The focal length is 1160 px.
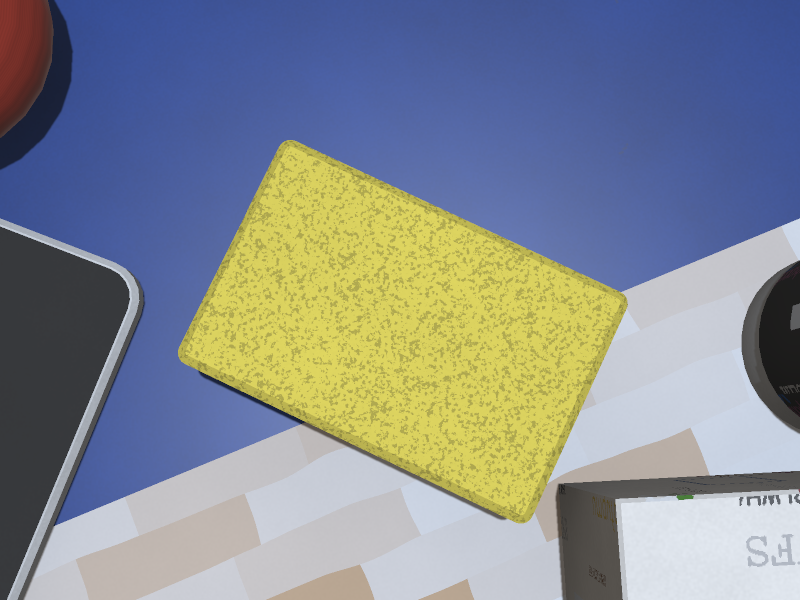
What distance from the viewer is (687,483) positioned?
0.258 metres

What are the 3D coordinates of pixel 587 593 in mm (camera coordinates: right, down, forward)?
(41, 64, 254)

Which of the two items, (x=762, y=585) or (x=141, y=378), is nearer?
(x=762, y=585)

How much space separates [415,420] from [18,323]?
0.107m

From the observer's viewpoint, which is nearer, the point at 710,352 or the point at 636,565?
the point at 636,565

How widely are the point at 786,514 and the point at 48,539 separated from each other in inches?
7.07

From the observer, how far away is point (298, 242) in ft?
0.851

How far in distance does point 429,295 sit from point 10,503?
0.386ft

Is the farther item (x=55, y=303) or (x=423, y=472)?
(x=55, y=303)

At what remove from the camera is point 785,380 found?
10.63 inches

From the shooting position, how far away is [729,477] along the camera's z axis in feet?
0.905

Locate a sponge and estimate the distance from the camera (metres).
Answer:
[404,330], 0.257 metres

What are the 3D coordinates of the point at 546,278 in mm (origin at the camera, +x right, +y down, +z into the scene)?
(33, -5, 258)

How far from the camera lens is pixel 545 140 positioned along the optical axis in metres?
0.305

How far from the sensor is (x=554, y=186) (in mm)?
303

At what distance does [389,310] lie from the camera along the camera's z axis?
0.845 feet

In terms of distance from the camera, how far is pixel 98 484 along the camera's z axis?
294mm
